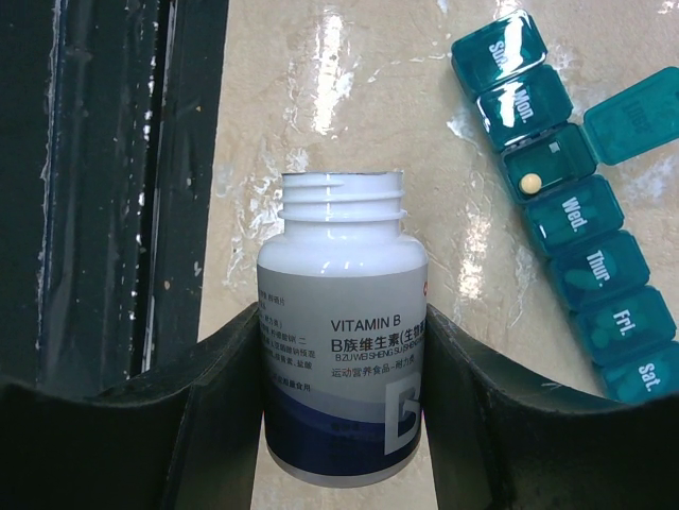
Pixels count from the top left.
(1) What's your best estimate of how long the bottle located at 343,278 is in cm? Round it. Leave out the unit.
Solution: 8
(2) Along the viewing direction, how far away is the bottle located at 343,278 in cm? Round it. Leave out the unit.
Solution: 10
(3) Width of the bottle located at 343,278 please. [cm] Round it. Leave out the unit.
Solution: 5
